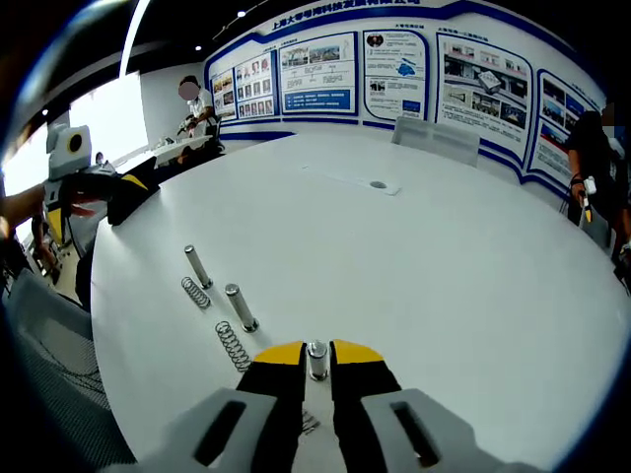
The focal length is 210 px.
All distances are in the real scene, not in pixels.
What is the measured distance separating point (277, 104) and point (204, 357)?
10.307ft

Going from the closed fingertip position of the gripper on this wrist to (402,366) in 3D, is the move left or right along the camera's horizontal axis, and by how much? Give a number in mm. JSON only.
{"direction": "right", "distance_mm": 68}

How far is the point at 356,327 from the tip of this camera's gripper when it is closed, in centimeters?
6.7

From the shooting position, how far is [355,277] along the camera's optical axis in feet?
0.76

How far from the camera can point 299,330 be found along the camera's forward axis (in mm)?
182

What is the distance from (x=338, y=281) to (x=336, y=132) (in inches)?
95.42

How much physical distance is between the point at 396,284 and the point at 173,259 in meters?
0.31

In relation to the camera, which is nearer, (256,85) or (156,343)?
(156,343)

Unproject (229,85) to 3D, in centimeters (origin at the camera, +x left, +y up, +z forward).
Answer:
(162.8, 288.5, 269.9)

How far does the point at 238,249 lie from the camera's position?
0.28 meters

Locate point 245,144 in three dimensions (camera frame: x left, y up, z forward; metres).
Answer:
(1.329, 1.817, 3.323)

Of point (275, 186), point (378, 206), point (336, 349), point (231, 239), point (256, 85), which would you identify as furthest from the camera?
point (256, 85)

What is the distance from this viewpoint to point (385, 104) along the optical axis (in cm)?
167.8

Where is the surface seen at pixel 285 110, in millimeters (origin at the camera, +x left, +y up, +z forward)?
(465, 1847, 2438)

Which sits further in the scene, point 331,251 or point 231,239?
point 231,239

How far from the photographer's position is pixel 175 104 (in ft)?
8.98

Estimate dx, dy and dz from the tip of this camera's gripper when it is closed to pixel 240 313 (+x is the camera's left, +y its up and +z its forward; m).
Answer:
(0.072, 0.002, 0.038)

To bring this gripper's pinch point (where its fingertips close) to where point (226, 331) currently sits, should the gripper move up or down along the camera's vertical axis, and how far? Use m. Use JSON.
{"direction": "down", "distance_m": 0.023}

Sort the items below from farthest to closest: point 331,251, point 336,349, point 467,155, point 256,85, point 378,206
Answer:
point 256,85 → point 467,155 → point 378,206 → point 331,251 → point 336,349

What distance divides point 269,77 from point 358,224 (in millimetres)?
3114

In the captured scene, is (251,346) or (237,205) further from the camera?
(237,205)

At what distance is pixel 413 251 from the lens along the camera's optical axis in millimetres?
264

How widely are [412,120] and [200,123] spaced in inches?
95.06

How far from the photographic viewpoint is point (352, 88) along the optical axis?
1759 mm

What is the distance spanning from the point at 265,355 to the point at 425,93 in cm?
218.5

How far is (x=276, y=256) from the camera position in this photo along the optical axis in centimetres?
26.4

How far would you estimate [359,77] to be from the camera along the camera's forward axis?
1634 millimetres
